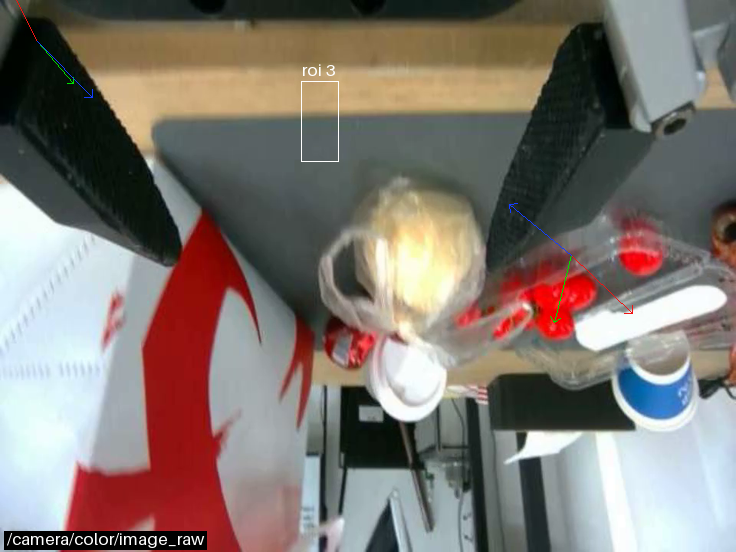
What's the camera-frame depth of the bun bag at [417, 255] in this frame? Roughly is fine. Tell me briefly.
Maybe 0.24 meters.

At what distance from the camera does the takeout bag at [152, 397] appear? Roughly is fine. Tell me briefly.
It's roughly 0.20 meters from the lens.

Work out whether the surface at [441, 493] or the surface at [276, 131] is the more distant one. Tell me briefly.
The surface at [441, 493] is more distant.

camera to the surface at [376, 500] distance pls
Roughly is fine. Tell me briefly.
The depth is 2.56 meters.

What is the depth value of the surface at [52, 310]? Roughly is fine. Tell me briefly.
About 0.21 meters.

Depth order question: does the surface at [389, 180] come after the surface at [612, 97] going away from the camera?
yes

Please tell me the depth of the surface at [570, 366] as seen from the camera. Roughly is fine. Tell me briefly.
Approximately 0.44 meters.

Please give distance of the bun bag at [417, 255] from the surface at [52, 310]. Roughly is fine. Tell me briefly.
Around 0.21 meters.

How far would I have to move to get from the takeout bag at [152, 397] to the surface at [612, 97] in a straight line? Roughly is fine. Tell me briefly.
The distance is about 0.22 meters.

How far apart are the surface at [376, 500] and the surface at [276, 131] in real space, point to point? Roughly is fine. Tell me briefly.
approx 2.65 meters

